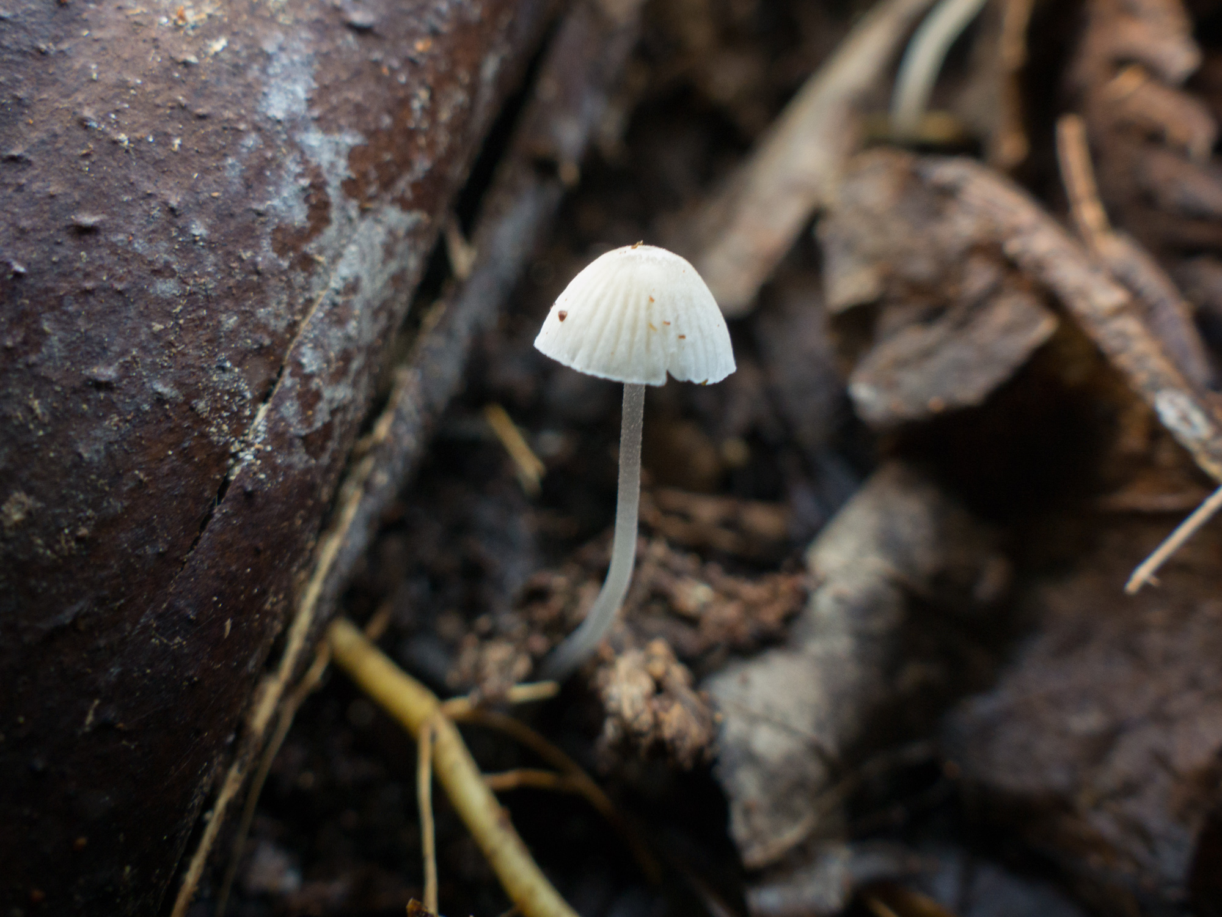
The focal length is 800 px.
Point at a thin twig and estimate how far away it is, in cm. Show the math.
Location: (1128, 257)
Opposite edges: (1057, 122), (1206, 384)
Size in pixels = sqrt((1206 - 1057)^2 + (384 - 122)^2) = 301 px
Actual size: about 2.6 cm
Depth = focal length * actual size / size in pixels = 800 * 2.6 / 301 = 6.9 cm
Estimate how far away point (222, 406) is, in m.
0.045
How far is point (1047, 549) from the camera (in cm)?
6.7
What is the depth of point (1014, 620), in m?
0.067
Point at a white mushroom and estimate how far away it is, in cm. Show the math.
Location: (634, 352)
Opposite edges: (572, 671), (652, 246)
Size in pixels = sqrt((652 - 572)^2 + (671 - 246)^2) = 432 px
Actual size: about 2.6 cm
Depth = focal length * actual size / size in pixels = 800 * 2.6 / 432 = 4.8 cm
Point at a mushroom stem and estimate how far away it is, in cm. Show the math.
Location: (618, 546)
Opposite edges: (567, 676), (643, 385)
Size in pixels = sqrt((643 - 567)^2 + (676 - 385)^2) = 301 px
Actual size: about 2.1 cm
Depth = focal length * actual size / size in pixels = 800 * 2.1 / 301 = 5.6 cm
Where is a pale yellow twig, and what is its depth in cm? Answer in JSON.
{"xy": [509, 697], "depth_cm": 6.3}
